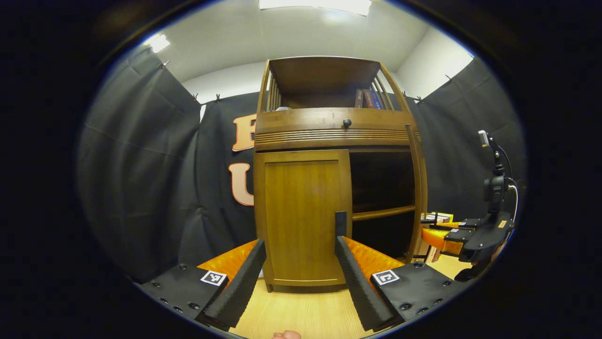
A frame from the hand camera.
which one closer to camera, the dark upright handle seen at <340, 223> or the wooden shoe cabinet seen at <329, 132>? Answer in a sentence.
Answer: When the dark upright handle seen at <340, 223> and the wooden shoe cabinet seen at <329, 132> are compared by distance to the camera, the closer is the dark upright handle.
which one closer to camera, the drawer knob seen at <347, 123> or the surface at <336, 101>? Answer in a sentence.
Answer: When the drawer knob seen at <347, 123> and the surface at <336, 101> are compared by distance to the camera, the closer is the drawer knob seen at <347, 123>.
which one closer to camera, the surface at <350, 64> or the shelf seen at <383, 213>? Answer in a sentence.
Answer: When the surface at <350, 64> and the shelf seen at <383, 213> are compared by distance to the camera, the closer is the shelf seen at <383, 213>.
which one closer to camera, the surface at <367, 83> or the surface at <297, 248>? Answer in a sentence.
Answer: When the surface at <367, 83> and the surface at <297, 248> are compared by distance to the camera, the closer is the surface at <297, 248>.
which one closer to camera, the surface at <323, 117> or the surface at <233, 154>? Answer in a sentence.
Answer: When the surface at <323, 117> and the surface at <233, 154> are compared by distance to the camera, the closer is the surface at <323, 117>.
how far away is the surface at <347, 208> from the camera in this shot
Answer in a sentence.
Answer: Along the camera's viewing axis, the surface at <347, 208> is 39.9 centimetres out.
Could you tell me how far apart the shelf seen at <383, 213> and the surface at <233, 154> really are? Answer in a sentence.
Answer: In the real scene, the shelf seen at <383, 213> and the surface at <233, 154> are separated by 94.6 centimetres, point to point.
